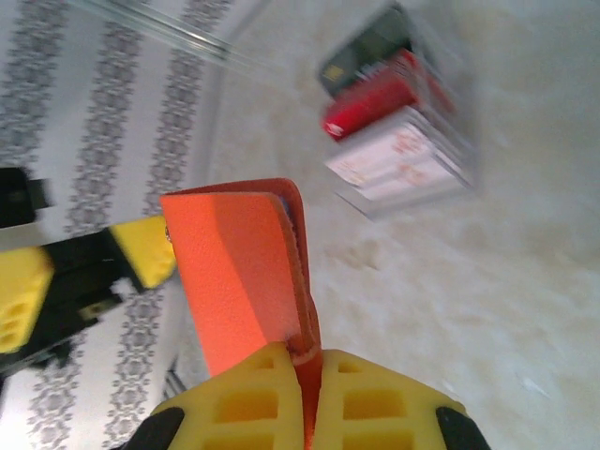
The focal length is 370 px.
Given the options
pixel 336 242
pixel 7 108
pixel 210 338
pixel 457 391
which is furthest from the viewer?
pixel 7 108

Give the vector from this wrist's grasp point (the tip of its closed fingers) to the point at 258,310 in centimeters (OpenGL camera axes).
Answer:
(-1.1, 1.4, -0.2)

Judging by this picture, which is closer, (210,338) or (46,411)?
(210,338)

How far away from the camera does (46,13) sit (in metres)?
0.682

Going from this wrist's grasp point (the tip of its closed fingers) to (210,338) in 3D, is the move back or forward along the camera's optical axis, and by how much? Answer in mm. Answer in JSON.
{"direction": "forward", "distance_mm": 39}

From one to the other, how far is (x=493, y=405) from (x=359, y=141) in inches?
7.55

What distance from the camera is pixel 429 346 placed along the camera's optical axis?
259 millimetres

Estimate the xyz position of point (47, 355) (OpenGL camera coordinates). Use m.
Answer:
(-0.175, -0.088, -0.253)

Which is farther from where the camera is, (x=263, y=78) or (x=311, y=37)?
(x=263, y=78)

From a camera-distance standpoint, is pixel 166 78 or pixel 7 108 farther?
pixel 166 78

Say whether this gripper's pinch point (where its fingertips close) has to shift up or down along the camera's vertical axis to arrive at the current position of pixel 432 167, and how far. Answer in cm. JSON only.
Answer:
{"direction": "up", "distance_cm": 7.8}

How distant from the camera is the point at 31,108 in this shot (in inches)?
26.43

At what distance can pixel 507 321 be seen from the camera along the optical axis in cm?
21.7

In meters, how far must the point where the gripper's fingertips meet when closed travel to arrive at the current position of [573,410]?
0.173

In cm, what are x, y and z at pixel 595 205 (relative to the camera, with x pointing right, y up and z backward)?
(15.3, 1.2, -18.9)

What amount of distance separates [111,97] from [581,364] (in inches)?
32.90

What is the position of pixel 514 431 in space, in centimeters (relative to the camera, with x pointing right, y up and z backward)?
(12.0, -11.4, -20.4)

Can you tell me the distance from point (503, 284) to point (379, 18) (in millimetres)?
190

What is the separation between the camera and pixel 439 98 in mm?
241

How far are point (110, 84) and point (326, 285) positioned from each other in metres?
0.654

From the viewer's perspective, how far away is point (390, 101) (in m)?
0.250

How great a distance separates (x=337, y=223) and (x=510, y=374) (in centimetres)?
20.4

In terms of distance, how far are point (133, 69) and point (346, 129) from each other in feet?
2.166

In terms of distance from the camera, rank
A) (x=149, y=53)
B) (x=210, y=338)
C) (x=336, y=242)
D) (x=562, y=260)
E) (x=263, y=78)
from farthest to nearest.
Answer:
(x=149, y=53) → (x=263, y=78) → (x=336, y=242) → (x=562, y=260) → (x=210, y=338)

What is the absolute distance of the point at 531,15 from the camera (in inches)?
9.24

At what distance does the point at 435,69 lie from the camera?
9.50 inches

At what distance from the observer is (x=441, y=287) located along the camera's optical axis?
10.20 inches
